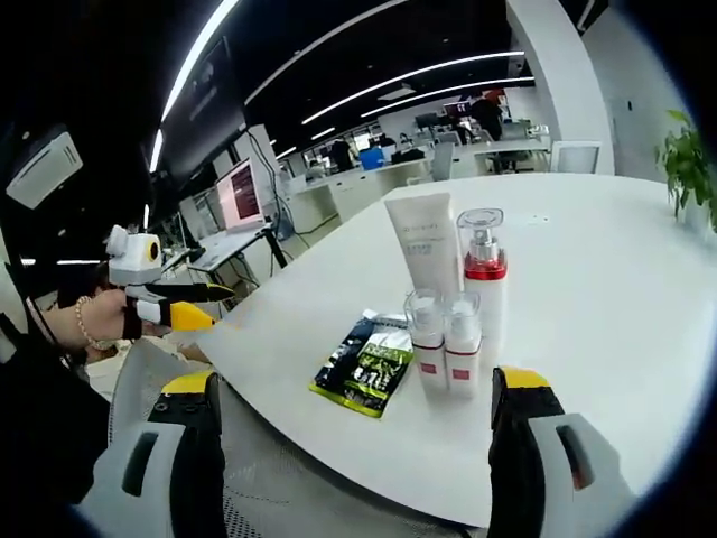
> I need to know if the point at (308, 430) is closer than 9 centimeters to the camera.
No
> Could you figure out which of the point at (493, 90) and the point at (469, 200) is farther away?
The point at (493, 90)
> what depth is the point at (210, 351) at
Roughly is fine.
44 centimeters
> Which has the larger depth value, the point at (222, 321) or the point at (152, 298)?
The point at (222, 321)
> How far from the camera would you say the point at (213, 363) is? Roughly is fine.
40 centimeters
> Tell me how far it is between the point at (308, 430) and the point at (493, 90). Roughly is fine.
688 centimeters
